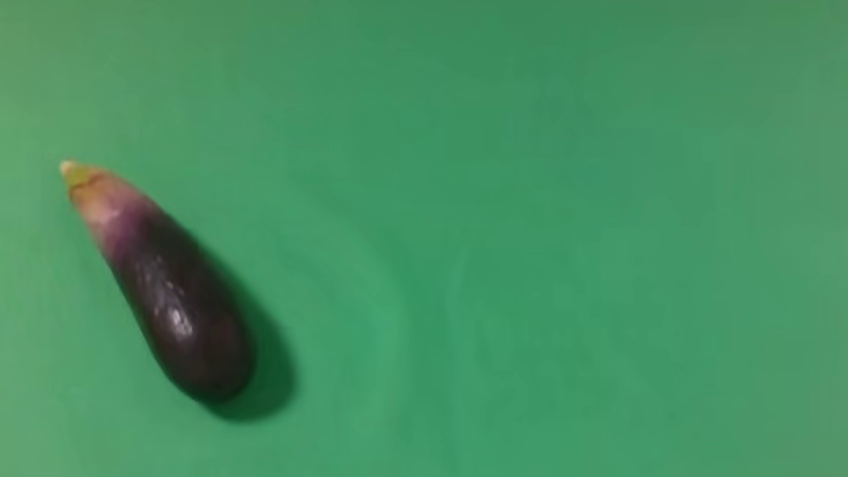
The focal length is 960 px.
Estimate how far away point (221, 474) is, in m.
0.416
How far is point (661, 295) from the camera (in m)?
0.473
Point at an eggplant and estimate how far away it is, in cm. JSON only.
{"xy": [188, 312], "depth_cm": 40.7}
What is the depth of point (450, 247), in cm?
48.6
